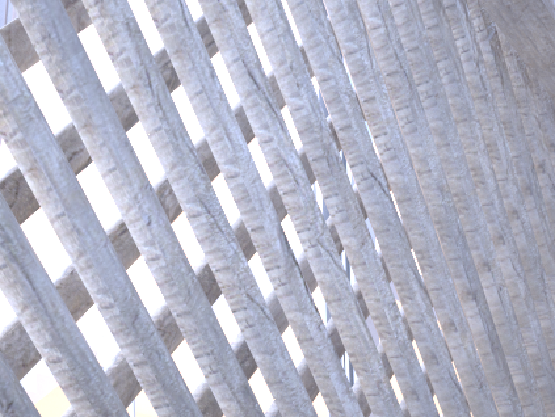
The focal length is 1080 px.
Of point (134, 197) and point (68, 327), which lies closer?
point (68, 327)

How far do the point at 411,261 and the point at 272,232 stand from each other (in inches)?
11.1

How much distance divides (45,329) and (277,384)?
300 mm

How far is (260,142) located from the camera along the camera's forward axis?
3.74ft

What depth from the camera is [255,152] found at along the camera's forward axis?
627 cm

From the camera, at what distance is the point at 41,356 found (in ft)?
2.65

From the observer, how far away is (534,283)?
1693 millimetres

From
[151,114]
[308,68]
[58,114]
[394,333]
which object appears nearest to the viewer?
[151,114]

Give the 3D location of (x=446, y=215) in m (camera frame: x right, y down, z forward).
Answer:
(0.21, 0.01, 1.45)

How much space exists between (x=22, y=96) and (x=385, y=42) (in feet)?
2.10

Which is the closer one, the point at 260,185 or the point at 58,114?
the point at 260,185

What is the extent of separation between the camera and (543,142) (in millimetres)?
1799

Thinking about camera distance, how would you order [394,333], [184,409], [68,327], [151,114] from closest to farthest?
[68,327] < [184,409] < [151,114] < [394,333]

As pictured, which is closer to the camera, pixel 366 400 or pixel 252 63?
pixel 252 63

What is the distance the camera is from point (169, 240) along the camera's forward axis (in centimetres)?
94

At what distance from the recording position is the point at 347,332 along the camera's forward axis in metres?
1.18

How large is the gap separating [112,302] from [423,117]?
0.65 meters

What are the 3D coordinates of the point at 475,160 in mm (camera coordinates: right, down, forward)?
(258, -57, 1580)

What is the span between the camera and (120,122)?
0.93m

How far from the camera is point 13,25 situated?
96 cm

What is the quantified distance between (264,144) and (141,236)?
24cm

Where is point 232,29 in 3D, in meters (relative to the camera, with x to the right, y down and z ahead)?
(-0.04, -0.14, 1.11)

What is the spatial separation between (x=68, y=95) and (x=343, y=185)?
383 mm
